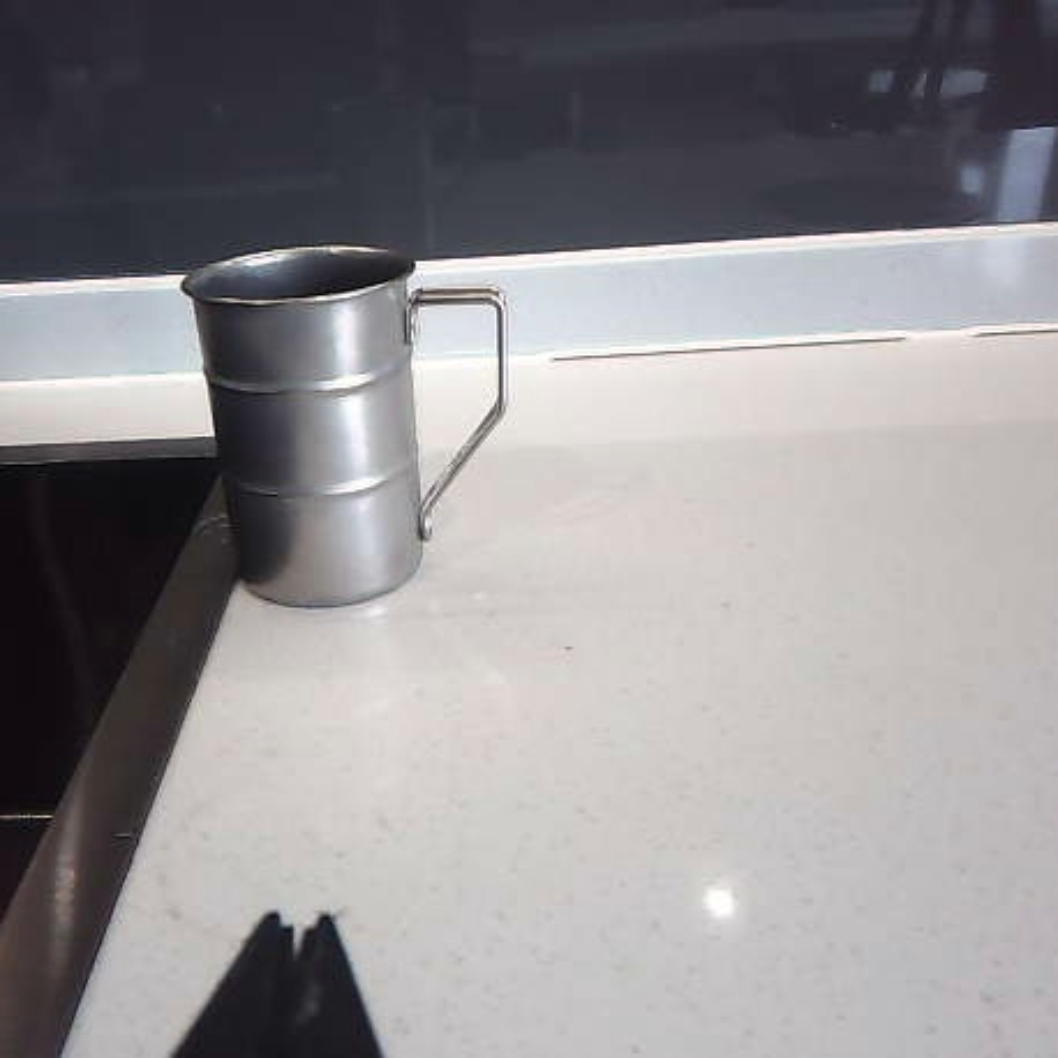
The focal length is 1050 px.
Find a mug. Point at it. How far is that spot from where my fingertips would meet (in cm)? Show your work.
Where the fingertips would meet: pixel (303, 960), depth ≈ 9.6 cm
Mug: pixel (313, 430), depth ≈ 32.3 cm
Ahead = object depth - fingertip depth = 32.3 - 9.6 = 22.7 cm
Right of the fingertips ≈ -1.8 cm
Down from the fingertips ≈ -7.4 cm
Total distance = sqrt(ahead^2 + right^2 + down^2) = sqrt(22.7^2 + (-1.8)^2 + (-7.4)^2) = 23.9 cm
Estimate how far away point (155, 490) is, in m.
0.484
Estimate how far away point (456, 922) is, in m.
0.230
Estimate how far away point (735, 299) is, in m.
0.571
